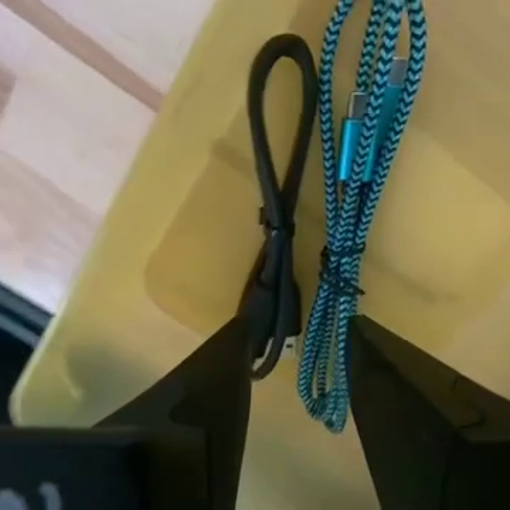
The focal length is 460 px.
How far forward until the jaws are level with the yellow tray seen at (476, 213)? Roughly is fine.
4 centimetres
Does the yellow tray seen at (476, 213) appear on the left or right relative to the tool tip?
right
